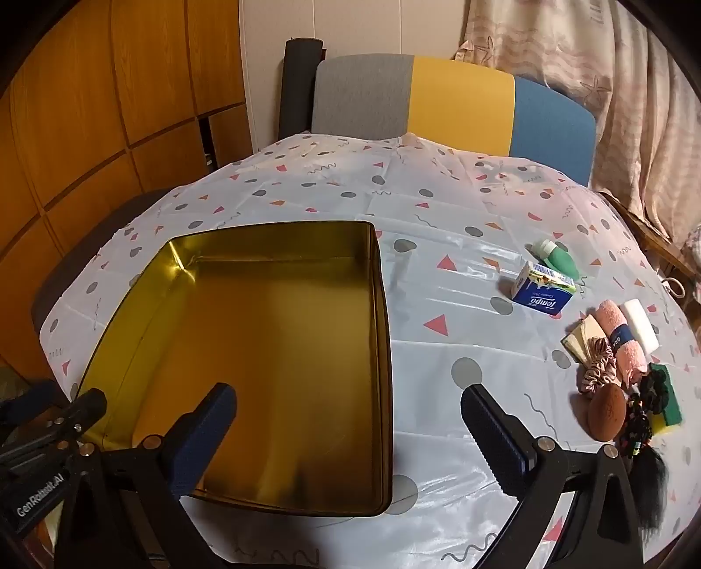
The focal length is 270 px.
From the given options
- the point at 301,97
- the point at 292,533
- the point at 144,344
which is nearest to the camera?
the point at 292,533

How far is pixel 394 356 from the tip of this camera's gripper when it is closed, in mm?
110

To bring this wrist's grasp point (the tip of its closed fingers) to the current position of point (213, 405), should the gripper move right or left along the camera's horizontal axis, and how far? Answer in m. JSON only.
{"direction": "left", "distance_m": 0.049}

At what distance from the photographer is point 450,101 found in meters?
0.676

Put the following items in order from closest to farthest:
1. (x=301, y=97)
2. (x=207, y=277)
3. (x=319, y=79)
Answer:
1. (x=207, y=277)
2. (x=319, y=79)
3. (x=301, y=97)

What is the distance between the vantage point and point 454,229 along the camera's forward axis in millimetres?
378

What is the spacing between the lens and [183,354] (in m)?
0.233

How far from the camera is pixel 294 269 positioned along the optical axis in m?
0.311

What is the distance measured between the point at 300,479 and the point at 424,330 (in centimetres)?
17.2

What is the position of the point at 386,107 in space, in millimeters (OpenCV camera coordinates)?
(137, -702, 760)

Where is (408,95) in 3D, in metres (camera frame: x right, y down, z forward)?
(0.210, -0.732, 0.710)

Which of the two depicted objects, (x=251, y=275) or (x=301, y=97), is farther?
(x=301, y=97)

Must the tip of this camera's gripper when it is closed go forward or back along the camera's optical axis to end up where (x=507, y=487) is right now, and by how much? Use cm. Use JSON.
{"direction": "back", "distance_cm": 7.1}

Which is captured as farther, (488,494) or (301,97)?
(301,97)

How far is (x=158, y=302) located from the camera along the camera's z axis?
0.280m

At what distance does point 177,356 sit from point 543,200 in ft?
2.507

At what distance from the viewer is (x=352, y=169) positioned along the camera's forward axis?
1.747 feet

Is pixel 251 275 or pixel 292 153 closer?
pixel 251 275

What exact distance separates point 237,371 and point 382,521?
172 mm

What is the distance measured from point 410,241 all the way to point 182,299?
301mm

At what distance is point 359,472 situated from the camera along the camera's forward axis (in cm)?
16.5

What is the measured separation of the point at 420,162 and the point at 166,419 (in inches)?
26.80

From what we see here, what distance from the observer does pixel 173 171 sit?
2.680ft

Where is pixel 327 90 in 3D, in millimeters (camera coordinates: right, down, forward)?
(-77, -819, 786)

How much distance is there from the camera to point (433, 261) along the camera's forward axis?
0.318m

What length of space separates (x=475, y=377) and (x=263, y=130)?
60.06 inches

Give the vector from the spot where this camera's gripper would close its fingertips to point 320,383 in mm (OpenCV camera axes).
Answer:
(-24, 28, 86)
